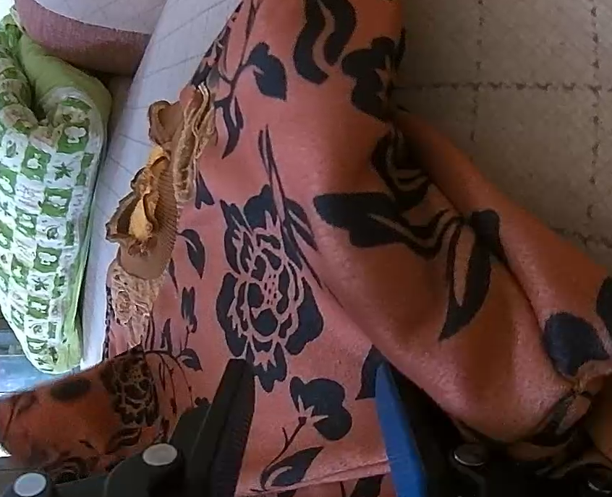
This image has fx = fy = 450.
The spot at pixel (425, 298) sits 84 mm from the camera.
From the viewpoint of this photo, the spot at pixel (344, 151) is 93 mm away.
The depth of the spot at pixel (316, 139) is 95 mm.
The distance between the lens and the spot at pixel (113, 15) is 435 mm.
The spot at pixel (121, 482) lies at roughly 69 mm from the camera.
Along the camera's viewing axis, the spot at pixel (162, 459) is 77 mm out.
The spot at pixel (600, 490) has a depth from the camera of 61 mm.
